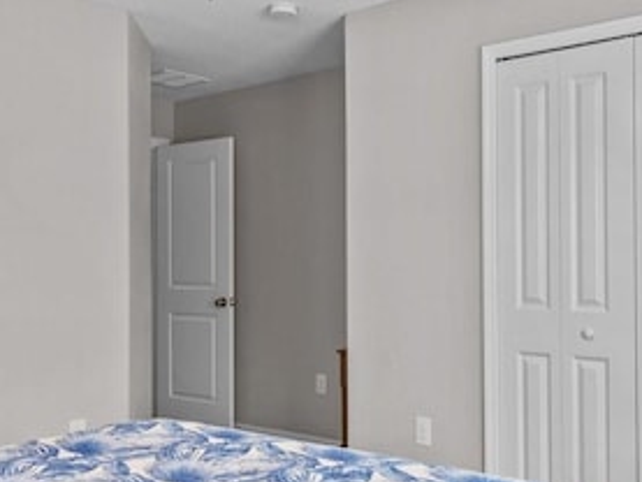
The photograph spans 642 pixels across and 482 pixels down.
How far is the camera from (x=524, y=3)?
11.2 ft

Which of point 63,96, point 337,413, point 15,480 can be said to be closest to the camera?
point 15,480

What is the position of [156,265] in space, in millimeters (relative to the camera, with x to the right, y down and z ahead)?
(-1174, 182, 5921)

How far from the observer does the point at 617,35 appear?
10.1 ft

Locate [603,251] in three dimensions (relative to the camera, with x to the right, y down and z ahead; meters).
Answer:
(1.14, 0.04, 3.11)

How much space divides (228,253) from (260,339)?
0.66 meters

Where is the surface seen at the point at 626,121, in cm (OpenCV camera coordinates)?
(120, -47, 305)

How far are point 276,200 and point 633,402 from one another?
3.04 metres

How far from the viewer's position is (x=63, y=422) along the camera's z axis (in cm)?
384

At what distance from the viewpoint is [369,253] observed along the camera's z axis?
157 inches

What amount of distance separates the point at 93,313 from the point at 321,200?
1763 millimetres

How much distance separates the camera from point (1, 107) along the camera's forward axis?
369 centimetres

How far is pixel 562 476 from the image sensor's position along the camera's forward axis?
10.6ft

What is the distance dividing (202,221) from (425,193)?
2.19 meters

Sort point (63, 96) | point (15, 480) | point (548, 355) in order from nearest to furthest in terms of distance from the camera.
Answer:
point (15, 480)
point (548, 355)
point (63, 96)

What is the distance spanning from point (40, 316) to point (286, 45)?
201 cm

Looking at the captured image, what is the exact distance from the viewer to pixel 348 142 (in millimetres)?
4080

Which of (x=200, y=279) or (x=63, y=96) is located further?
(x=200, y=279)

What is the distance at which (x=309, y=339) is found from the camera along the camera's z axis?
5275 millimetres

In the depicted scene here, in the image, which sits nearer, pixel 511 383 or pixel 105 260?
pixel 511 383

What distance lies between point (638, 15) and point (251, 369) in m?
3.61

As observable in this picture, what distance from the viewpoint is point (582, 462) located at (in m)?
3.17

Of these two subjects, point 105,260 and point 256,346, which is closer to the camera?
point 105,260
